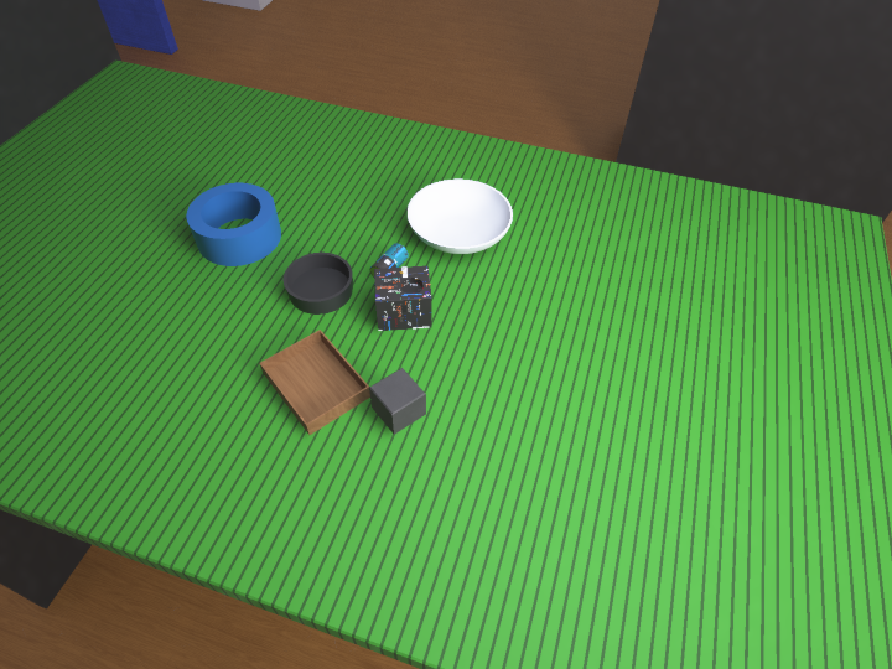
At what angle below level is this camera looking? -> approx. 51°
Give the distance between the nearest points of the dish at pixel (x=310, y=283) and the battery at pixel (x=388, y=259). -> approx. 2.4 centimetres
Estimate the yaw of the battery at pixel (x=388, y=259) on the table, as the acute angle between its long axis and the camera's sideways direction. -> approx. 58°
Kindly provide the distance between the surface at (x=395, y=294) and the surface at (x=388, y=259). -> approx. 9.1 centimetres
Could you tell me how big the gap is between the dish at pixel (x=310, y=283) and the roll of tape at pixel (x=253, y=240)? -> approx. 5.8 centimetres
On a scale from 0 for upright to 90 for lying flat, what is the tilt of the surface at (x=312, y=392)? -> approx. 90°
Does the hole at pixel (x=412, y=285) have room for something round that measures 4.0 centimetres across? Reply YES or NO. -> NO
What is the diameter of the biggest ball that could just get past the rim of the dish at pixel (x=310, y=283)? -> approx. 7.7 centimetres
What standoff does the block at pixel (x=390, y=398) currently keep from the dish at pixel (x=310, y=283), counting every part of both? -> approx. 14.3 centimetres
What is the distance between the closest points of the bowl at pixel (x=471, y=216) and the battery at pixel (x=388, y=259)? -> approx. 2.4 centimetres
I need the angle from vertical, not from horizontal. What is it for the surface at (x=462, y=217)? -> approx. 88°
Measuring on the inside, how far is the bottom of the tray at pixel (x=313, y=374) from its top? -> approx. 1.8 centimetres
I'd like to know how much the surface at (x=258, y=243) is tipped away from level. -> approx. 90°
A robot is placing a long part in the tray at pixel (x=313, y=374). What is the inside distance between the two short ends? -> approx. 9.8 centimetres
